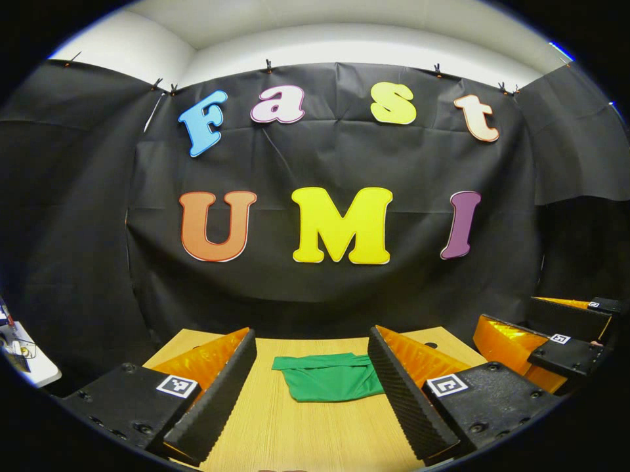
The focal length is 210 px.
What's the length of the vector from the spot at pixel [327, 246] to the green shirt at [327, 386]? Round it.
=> It's about 49 centimetres.
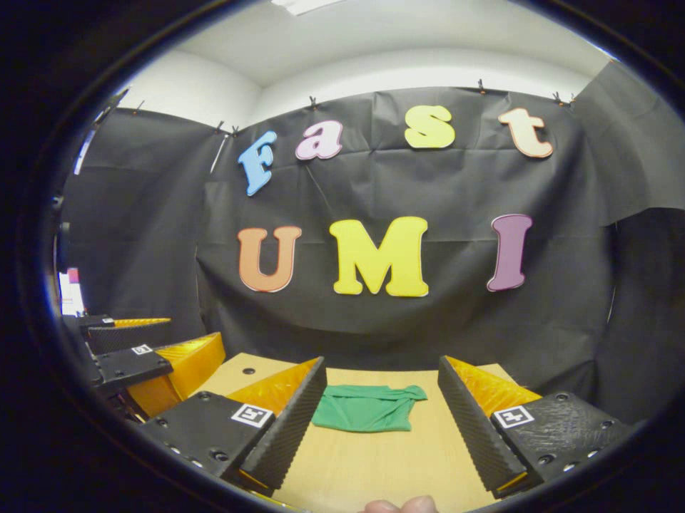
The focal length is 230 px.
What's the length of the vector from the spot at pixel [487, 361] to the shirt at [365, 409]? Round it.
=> It's about 54 centimetres.
